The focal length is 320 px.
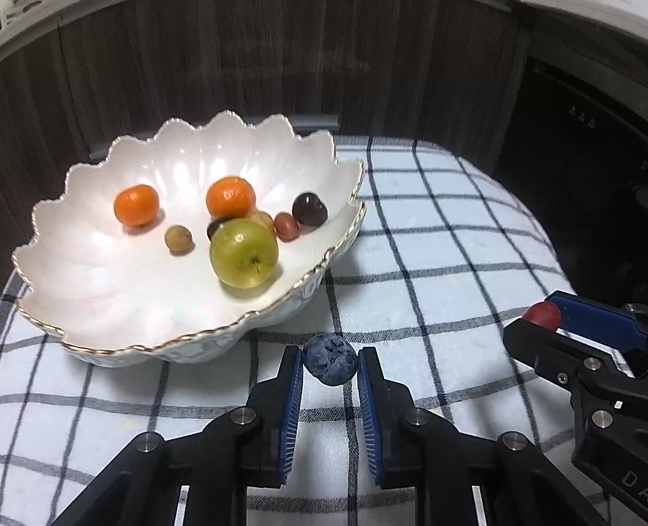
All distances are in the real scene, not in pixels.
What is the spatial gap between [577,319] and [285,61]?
2.008ft

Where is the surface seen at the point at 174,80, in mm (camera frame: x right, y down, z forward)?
(-296, -363, 510)

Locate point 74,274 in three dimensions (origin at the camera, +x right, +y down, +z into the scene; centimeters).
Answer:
(-20.4, 0.7, 20.5)

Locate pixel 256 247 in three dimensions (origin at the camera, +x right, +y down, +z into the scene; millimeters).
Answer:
(-44, -10, 204)

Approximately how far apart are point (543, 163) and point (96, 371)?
2.497ft

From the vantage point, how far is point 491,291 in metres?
0.23

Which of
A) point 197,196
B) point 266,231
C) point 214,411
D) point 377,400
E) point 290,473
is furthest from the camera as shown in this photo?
point 197,196

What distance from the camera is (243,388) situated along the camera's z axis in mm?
180

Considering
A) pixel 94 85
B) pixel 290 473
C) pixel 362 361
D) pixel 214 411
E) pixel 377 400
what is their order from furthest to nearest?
pixel 94 85, pixel 214 411, pixel 290 473, pixel 362 361, pixel 377 400

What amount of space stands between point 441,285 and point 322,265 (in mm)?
124

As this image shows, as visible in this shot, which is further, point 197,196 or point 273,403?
point 197,196

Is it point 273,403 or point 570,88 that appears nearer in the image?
point 273,403

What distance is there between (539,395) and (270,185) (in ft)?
0.96

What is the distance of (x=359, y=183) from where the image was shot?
0.23m

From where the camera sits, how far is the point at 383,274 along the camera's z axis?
0.25m

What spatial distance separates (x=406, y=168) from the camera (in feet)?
1.20

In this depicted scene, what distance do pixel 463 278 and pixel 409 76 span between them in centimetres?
51.6

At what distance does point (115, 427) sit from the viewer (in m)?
0.15

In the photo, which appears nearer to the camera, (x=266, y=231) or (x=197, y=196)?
(x=266, y=231)

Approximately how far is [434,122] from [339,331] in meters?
0.62

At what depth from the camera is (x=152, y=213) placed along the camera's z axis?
0.26m

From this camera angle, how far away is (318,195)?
271 millimetres

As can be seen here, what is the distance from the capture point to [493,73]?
0.56m
